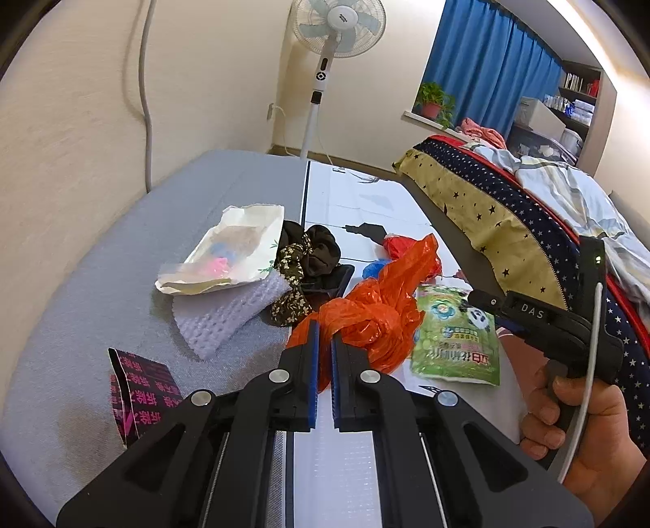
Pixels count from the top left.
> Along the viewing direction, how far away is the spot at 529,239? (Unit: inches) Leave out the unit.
16
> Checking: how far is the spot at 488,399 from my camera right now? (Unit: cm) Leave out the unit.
17
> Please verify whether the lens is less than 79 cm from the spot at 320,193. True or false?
True
